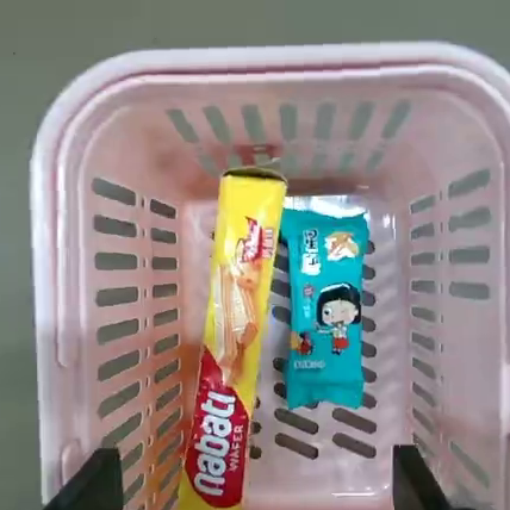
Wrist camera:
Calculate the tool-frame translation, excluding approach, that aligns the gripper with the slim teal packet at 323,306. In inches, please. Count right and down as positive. [1.2, -1.1]
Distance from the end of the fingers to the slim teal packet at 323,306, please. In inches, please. 5.7
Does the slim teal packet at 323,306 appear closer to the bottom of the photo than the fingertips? no
